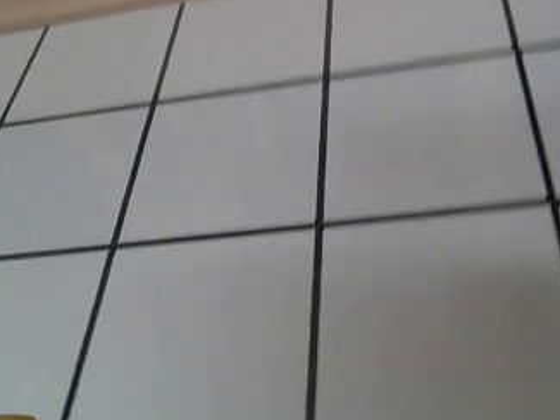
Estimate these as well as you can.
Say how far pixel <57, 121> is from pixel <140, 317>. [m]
0.160
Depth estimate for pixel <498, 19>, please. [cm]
36.0
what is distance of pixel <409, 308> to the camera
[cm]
26.5
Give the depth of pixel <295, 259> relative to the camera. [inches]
11.6
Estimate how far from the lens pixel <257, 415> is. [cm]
25.4
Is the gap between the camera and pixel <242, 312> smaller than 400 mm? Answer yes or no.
Yes
